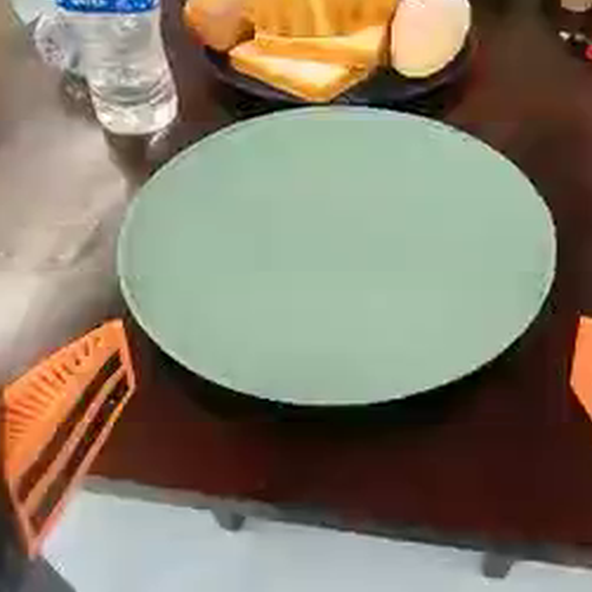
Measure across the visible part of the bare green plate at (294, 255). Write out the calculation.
Real size: about 24.2 cm
Edge pixels: (119, 255), (553, 255)
Size in the image = 553 - 119 = 434 px
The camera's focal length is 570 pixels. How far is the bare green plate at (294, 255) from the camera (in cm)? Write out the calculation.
Depth = focal length * real size / size in the image = 570 * 24.2 / 434 = 31.8 cm
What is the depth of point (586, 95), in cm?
48.8
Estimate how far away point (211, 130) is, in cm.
44.9
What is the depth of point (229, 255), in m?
0.329
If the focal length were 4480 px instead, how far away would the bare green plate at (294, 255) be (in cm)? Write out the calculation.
Depth = focal length * real size / size in the image = 4480 * 24.2 / 434 = 249.8 cm
